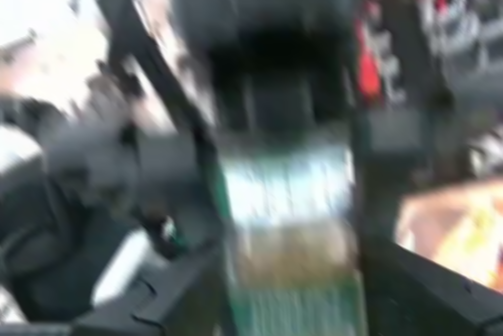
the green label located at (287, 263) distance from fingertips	0.011 meters.
